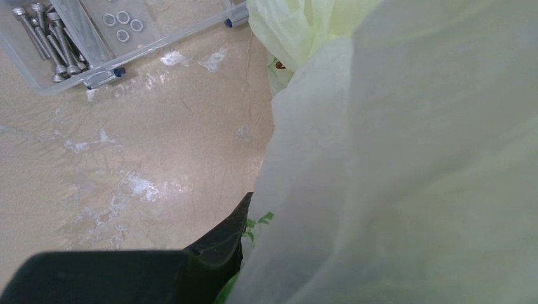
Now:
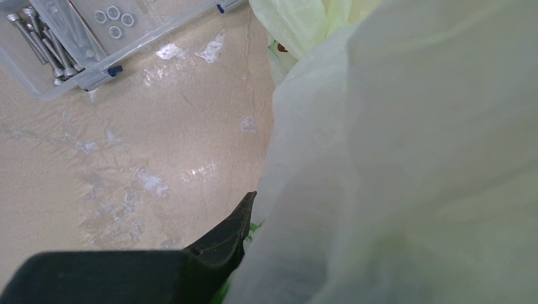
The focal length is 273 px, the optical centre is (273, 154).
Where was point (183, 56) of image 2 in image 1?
[186, 64]
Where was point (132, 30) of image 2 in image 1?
[139, 35]
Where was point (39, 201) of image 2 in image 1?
[14, 203]
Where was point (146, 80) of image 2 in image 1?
[148, 84]
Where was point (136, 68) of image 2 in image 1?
[139, 72]
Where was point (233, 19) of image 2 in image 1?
[237, 34]
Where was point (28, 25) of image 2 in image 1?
[33, 21]
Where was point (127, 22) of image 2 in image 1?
[136, 27]
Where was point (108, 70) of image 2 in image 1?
[114, 71]
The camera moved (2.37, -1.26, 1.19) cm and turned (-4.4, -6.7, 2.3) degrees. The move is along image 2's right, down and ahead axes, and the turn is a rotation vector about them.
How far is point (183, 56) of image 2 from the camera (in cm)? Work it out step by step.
In image 1: (186, 64)
Lens distortion: small
Corrected for the turn = (186, 64) rotated by (4.4, 6.7, -2.3) degrees = (214, 46)
Shift in x = 214 - 183 = 31 px
Pixels from centre = 214 - 273 = -59 px
Depth = (focal length × move right - pixels from centre × move ahead) / shift = (273 × 2.37 - (-59) × 1.19) / 31 = (647.01 - (-70.21)) / 31 = 717.22 / 31 = 23.1 cm
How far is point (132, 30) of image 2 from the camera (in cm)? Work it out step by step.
In image 1: (139, 35)
Lens distortion: small
Corrected for the turn = (139, 35) rotated by (4.4, 6.7, -2.3) degrees = (168, 21)
Shift in x = 168 - 132 = 36 px
Pixels from centre = 168 - 273 = -105 px
Depth = (focal length × move right - pixels from centre × move ahead) / shift = (273 × 2.37 - (-105) × 1.19) / 36 = (647.01 - (-124.95)) / 36 = 771.96 / 36 = 21.4 cm
